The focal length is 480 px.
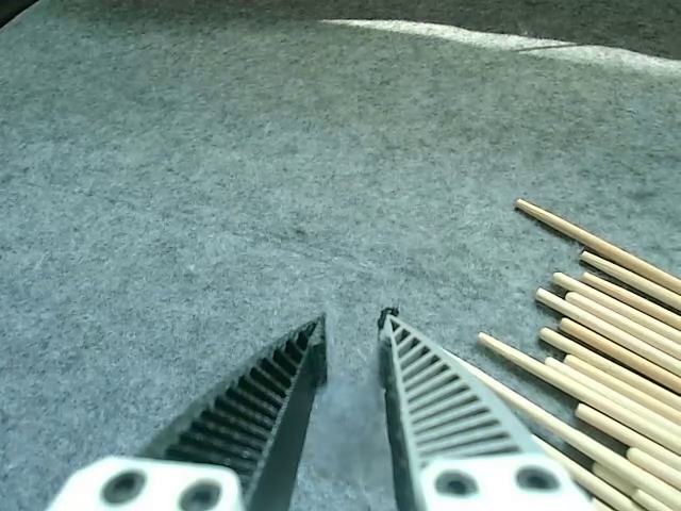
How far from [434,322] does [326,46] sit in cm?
23.3

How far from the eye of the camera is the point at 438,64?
325 mm

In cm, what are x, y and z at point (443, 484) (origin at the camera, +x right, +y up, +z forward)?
(1.6, -3.6, 7.7)

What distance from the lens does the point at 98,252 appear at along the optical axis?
260 millimetres

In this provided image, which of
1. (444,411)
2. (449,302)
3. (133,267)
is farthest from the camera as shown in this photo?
(133,267)

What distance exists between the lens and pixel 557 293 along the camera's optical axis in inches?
8.61

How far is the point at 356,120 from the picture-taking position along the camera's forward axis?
301 mm

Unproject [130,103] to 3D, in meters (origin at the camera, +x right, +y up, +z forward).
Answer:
(-0.146, 0.105, 0.335)

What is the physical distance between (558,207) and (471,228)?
0.150ft

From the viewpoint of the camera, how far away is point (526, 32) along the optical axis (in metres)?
0.335

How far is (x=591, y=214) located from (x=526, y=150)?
53mm

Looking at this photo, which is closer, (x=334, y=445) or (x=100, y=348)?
(x=334, y=445)

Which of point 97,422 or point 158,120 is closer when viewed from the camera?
point 97,422

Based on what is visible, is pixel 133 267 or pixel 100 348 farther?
pixel 133 267

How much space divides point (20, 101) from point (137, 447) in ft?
0.934

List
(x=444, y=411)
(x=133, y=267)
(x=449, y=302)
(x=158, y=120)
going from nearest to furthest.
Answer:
(x=444, y=411), (x=449, y=302), (x=133, y=267), (x=158, y=120)

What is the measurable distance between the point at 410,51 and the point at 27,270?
0.275 metres

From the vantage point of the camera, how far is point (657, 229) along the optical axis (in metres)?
0.232

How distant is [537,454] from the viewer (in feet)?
0.276

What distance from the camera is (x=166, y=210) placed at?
0.274m

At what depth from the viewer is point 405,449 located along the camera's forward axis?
0.091 m

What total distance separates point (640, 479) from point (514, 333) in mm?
68

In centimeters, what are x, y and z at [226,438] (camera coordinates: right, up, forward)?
(-2.1, -3.4, 9.0)
